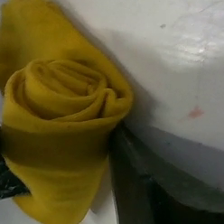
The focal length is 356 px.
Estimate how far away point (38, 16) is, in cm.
16.1
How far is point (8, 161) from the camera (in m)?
0.150
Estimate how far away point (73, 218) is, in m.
0.163
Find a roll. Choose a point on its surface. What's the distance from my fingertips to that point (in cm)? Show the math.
Where the fingertips would meet: at (52, 130), depth ≈ 14.9 cm
Roll: at (59, 110), depth ≈ 13.5 cm
Ahead = object depth - fingertip depth = 13.5 - 14.9 = -1.4 cm
Right of the fingertips ≈ 0.3 cm
Down from the fingertips ≈ -0.9 cm
Straight-line distance = sqrt(ahead^2 + right^2 + down^2) = sqrt((-1.4)^2 + 0.3^2 + (-0.9)^2) = 1.7 cm
